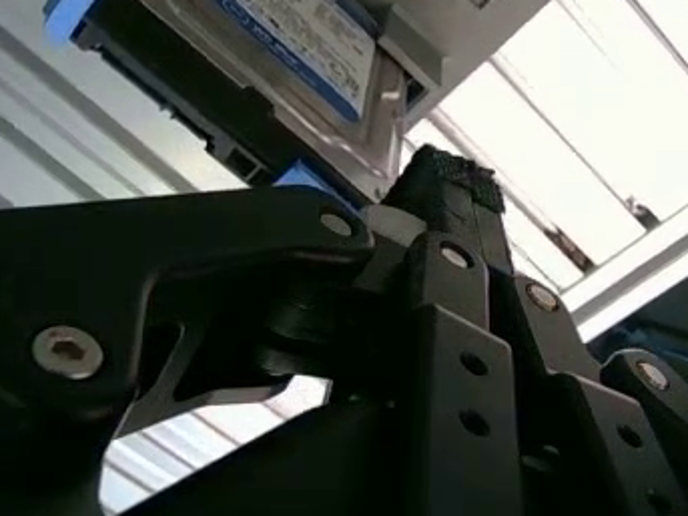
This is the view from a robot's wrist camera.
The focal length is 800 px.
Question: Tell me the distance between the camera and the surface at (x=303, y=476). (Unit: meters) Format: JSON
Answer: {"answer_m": 0.077}

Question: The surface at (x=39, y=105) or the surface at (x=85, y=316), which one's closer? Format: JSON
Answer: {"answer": "surface at (x=85, y=316)"}

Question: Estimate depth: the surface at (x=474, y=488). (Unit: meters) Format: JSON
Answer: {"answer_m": 0.074}

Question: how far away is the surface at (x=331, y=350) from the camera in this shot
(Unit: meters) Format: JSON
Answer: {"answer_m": 0.111}

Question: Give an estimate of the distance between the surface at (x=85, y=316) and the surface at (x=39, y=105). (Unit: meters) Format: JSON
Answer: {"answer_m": 0.347}

